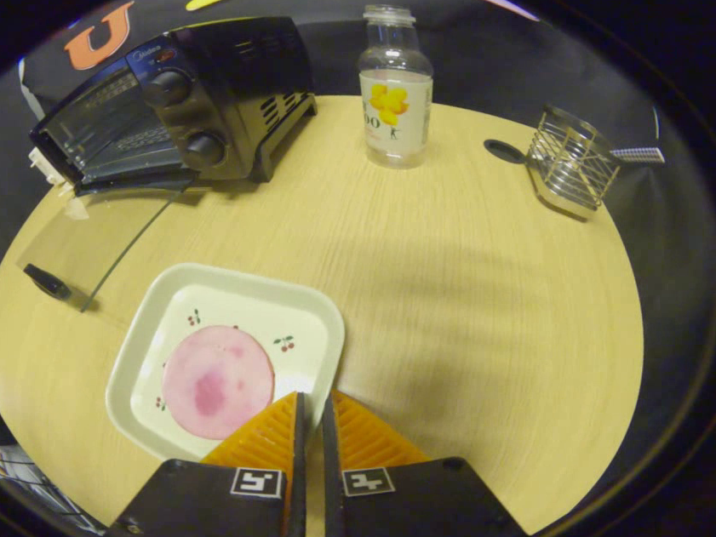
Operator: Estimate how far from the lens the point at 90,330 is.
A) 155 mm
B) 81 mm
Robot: A
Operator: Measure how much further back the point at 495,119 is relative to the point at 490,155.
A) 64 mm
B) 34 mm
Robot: A
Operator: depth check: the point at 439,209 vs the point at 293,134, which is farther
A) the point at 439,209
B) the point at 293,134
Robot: B
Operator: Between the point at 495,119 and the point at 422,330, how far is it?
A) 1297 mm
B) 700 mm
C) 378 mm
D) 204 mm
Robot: C
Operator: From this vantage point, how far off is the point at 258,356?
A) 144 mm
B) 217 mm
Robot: A
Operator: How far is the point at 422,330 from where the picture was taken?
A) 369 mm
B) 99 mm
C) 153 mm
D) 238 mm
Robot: C
